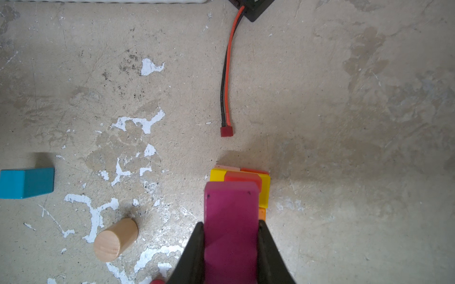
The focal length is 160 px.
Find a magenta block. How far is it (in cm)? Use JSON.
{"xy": [231, 223], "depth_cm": 8.2}
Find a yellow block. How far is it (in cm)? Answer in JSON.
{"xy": [217, 173], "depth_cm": 15.5}
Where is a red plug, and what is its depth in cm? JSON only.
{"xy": [226, 130], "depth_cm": 18.0}
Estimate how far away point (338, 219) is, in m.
0.173
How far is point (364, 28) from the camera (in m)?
0.184
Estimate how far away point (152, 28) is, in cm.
20.4
